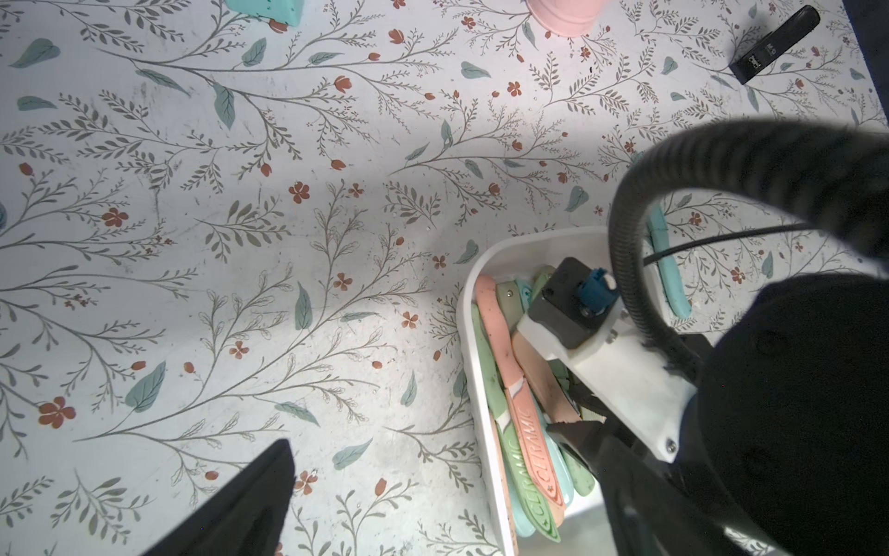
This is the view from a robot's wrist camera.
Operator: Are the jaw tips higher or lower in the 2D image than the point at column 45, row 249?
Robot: The jaw tips are lower in the 2D image.
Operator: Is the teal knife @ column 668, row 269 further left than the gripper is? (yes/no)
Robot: No
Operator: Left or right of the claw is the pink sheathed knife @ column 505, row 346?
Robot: Confirmed: right.
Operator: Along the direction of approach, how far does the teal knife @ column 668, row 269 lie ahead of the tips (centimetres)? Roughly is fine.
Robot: 22 cm more.
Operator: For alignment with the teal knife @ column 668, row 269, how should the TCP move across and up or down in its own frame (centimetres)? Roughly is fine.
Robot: Move 23 cm right and 5 cm down.
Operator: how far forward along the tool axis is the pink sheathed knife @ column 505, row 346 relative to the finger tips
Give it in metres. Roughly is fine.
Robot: The pink sheathed knife @ column 505, row 346: 0.14 m.
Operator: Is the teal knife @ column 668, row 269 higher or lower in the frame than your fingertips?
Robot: In the frame, the teal knife @ column 668, row 269 appears higher than the fingertips.
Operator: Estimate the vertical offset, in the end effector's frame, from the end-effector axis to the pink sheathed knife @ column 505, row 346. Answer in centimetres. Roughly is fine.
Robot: It's 7 cm down.
